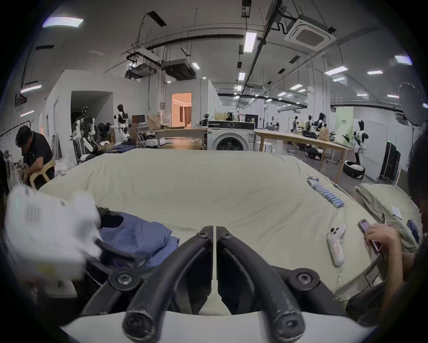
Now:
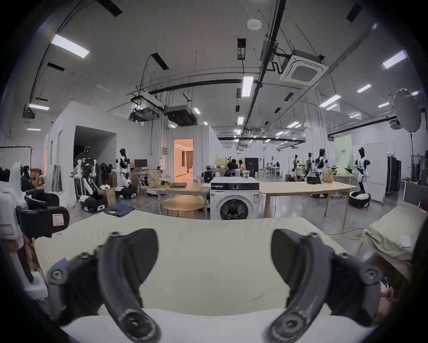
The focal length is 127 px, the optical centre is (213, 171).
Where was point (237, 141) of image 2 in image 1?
[238, 98]
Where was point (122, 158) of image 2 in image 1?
[120, 113]
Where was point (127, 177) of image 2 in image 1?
[126, 132]
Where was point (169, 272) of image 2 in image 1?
[166, 177]
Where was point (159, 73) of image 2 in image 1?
[156, 29]
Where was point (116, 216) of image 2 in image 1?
[118, 153]
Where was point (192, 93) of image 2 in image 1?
[191, 48]
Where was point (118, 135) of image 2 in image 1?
[115, 94]
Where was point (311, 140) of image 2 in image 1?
[313, 104]
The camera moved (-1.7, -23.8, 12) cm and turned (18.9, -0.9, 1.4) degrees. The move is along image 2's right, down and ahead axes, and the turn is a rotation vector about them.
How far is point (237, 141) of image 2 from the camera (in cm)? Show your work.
In image 1: (238, 98)
Lens distortion: too large to triangulate
Depth by eye ≈ 863.8 cm
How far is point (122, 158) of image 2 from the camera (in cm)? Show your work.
In image 1: (120, 113)
Lens distortion: too large to triangulate
Depth by eye ≈ 323.4 cm
